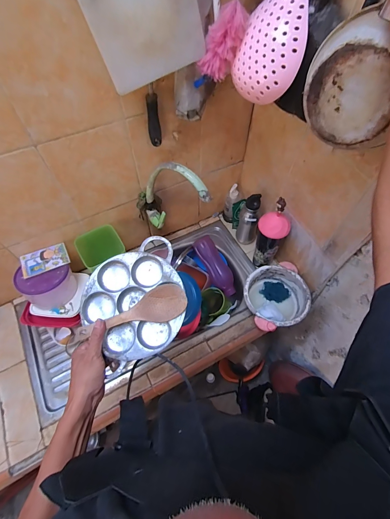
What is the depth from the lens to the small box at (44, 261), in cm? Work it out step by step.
Edge pixels: (21, 268), (67, 252)
True span across the view ≈ 14.0 cm
Span in the image = √((67 - 21)² + (268 - 252)²) = 49 px
Focal length ≈ 270 px
Distance from the camera = focal length · true span / span in the image = 270 · 14.0 / 49 = 77.1 cm
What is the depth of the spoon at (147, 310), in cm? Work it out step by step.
Edge pixels: (67, 344), (179, 285)
True span across the view ≈ 22.5 cm
Span in the image = √((179 - 67)² + (344 - 285)²) = 127 px
Distance from the camera = focal length · true span / span in the image = 270 · 22.5 / 127 = 47.8 cm
